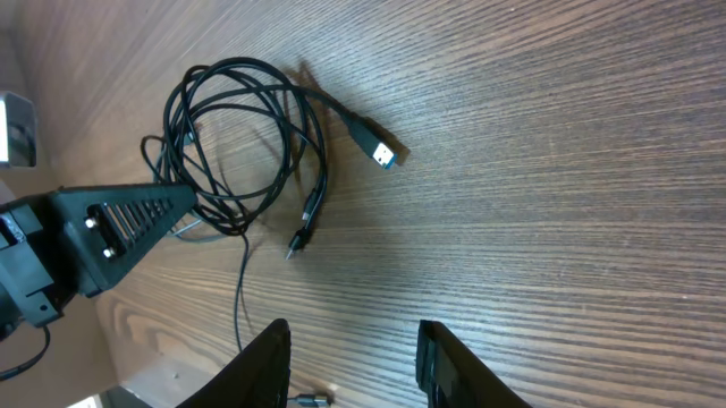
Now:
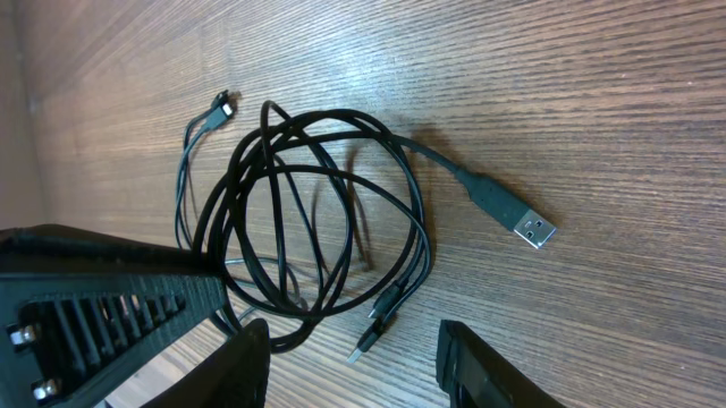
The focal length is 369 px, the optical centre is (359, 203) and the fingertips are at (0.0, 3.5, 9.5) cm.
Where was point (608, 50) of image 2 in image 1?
[442, 21]
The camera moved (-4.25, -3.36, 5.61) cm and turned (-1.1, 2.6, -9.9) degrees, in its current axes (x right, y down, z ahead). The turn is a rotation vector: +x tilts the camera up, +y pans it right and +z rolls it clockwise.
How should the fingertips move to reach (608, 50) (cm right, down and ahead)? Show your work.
Match in image 1: (442, 21)
Lens distortion: small
Without the rotation = (442, 21) rotated by (1.1, -2.6, 9.9) degrees = (456, 30)
Shift in x = 456 − 608 = -152 px
Pixels from centre = 456 − 359 = 97 px
Depth = (focal length × move right − pixels from centre × move ahead) / shift = (369 × (-4.25) − 97 × 5.61) / (-152) = (-1568.25 − 544.17) / (-152) = -2112.42 / (-152) = 13.9 cm
Right of the camera = (x − centre x) × depth / focal length = (608 − 359) × 13.9 / 369 = 9.4 cm
Down from the camera = (y − centre y) × depth / focal length = (50 − 203) × 13.9 / 369 = -5.8 cm
From the fingertips = (right, down, depth) − fingertips = (9.4, -5.8, 13.9) − (0.0, 3.5, 9.5) = (9.4, -9.3, 4.4) cm
Would the fingertips close on that exact spot? no
